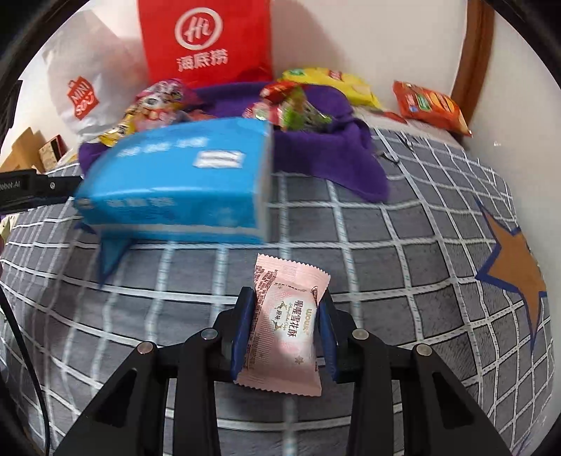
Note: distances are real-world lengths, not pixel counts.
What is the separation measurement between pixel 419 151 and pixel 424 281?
0.196m

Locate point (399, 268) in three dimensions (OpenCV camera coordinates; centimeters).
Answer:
(8.2, 2.1, 13.7)

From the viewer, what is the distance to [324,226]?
0.158 m

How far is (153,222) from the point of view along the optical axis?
0.126 metres

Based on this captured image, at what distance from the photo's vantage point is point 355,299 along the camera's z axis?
0.126 m

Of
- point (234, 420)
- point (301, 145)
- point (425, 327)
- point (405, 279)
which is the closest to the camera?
point (234, 420)

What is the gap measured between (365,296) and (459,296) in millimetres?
81

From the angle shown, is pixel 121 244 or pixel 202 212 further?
pixel 121 244

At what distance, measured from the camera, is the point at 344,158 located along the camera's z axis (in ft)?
0.562

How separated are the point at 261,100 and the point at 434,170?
222 millimetres

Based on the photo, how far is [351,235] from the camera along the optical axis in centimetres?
15.4

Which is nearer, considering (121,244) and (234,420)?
(234,420)

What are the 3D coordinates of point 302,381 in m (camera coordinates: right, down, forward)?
(0.008, 0.070, 0.089)

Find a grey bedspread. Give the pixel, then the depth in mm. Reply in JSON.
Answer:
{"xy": [351, 225], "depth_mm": 160}

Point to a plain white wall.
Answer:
(368, 39)

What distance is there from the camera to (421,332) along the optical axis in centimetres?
11.0

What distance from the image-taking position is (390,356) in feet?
0.215

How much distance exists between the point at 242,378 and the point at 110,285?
0.123m

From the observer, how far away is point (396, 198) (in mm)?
177
